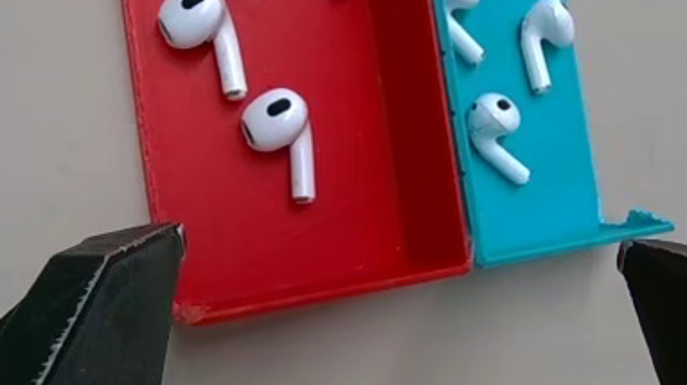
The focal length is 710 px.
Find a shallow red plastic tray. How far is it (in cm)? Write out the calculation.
Pixel: (383, 227)
Edges: (131, 54), (431, 9)
Size in the image = √((431 - 131)² + (54 - 9)²) = 303 px
True size ≈ 7.9 cm
Distance = focal length · true size / size in the image = 710 · 7.9 / 303 = 18.5 cm
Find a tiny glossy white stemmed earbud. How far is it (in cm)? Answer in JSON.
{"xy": [195, 17], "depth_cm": 17.7}
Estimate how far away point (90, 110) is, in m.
0.18
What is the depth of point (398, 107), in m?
0.20
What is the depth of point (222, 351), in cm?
18.2
